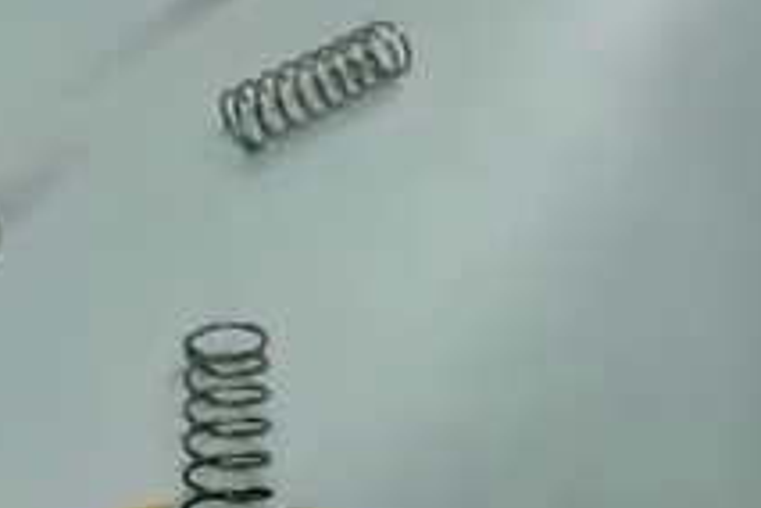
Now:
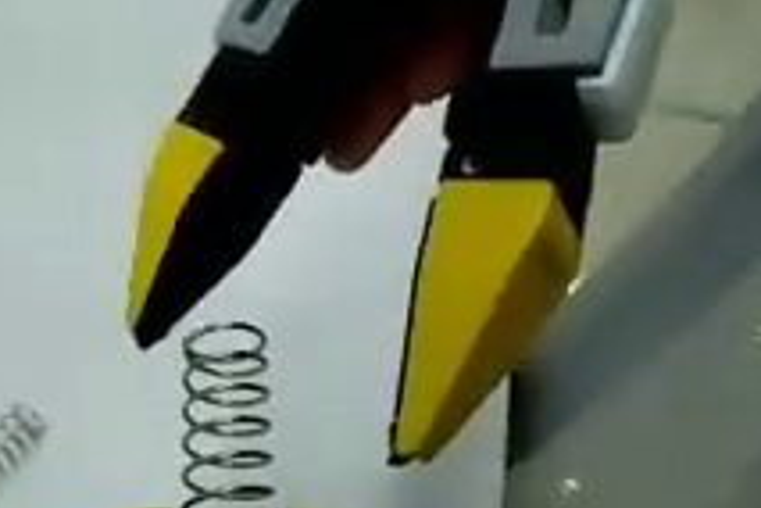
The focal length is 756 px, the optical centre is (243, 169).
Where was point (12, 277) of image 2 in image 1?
out of view
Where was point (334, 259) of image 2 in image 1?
[733, 37]
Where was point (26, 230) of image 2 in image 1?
out of view
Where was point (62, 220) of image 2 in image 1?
out of view
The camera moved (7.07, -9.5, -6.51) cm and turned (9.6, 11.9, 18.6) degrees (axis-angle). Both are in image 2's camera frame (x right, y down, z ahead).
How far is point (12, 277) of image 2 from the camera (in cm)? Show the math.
In image 1: out of view, so can't triangulate
Depth ≈ 33.0 cm
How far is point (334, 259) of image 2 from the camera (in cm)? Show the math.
In image 1: (733, 37)
Lens distortion: too large to triangulate
Depth ≈ 34.2 cm
